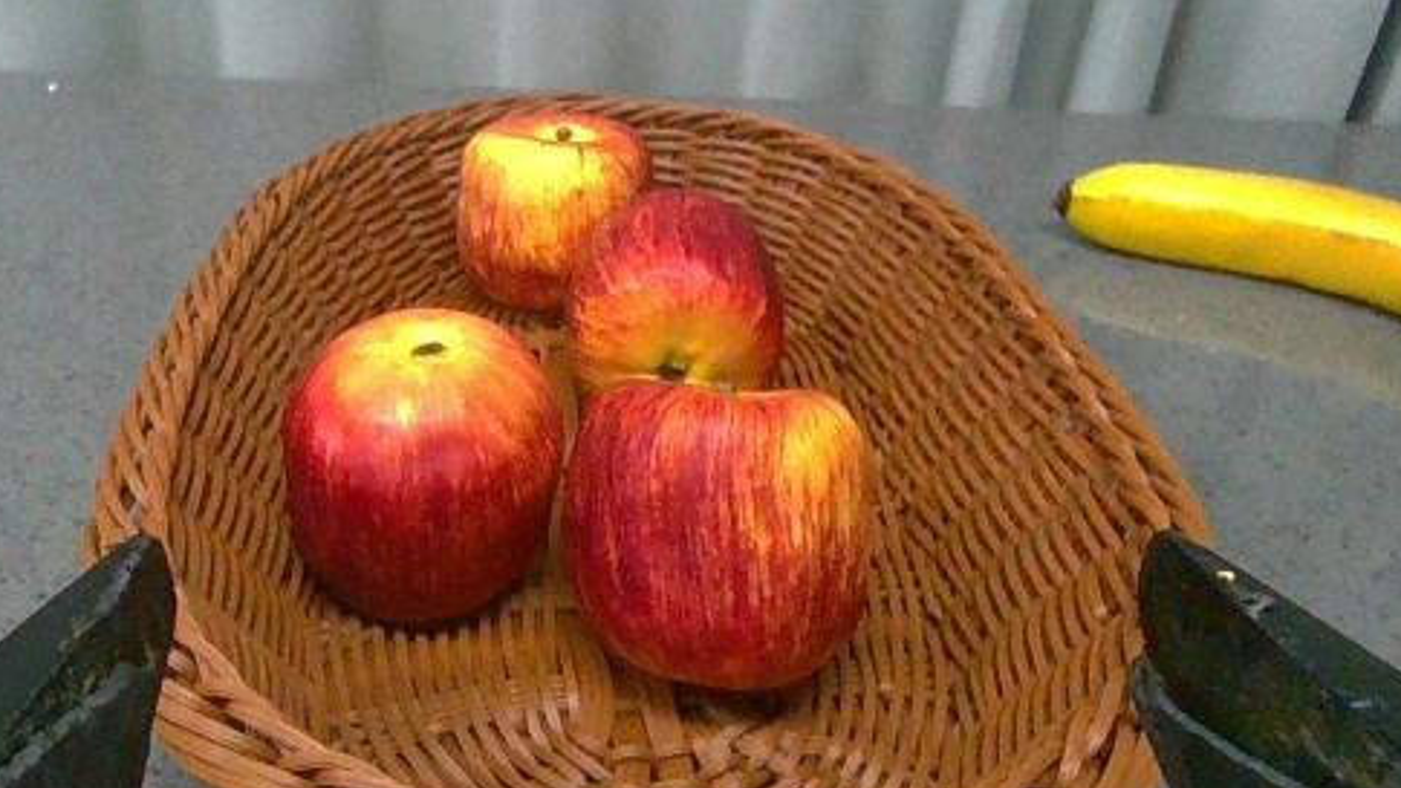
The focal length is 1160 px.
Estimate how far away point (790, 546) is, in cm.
23.3
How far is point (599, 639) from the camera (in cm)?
28.0
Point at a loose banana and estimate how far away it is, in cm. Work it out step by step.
Pixel: (1272, 220)
Edges: (1256, 274), (1282, 176)
Apparent size = sqrt((1282 - 1256)**2 + (274 - 176)**2) = 101 px
Physical size ~ 4.2 cm
Depth = focal length * physical size / apparent size = 1160 * 4.2 / 101 = 48.2 cm
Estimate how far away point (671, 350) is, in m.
0.328
